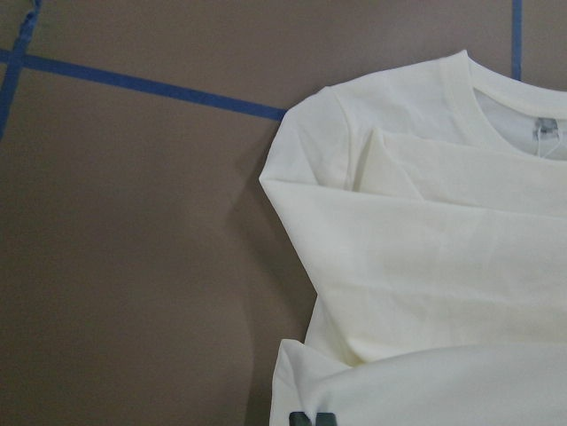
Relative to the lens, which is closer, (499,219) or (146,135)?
(146,135)

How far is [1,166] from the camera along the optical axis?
0.927 ft

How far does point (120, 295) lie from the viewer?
0.281m

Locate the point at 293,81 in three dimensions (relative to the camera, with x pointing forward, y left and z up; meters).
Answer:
(0.329, -0.008, 0.107)

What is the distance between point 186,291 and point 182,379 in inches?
2.30

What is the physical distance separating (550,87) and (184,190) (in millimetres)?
334

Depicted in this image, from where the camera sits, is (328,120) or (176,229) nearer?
(176,229)

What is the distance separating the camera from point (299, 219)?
28.9cm

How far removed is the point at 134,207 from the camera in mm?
293

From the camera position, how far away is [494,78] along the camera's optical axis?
0.356 m

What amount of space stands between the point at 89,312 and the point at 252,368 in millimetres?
117

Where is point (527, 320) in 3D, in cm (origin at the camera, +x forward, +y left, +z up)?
(32.3, -19.1, -8.3)

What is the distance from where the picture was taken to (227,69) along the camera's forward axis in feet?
1.054

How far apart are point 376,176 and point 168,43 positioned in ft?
0.622

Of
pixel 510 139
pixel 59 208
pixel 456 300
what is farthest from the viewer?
pixel 510 139

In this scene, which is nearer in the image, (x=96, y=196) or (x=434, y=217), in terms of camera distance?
(x=96, y=196)

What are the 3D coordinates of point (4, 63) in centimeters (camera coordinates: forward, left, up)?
(29.4, 20.0, 10.9)

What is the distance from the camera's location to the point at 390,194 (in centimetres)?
31.9

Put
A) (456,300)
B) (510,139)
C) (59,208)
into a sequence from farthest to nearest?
(510,139), (456,300), (59,208)

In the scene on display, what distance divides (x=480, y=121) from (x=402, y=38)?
0.096m

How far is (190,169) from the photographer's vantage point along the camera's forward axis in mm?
304

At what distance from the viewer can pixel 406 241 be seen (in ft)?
1.037

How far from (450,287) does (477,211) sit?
0.066 m
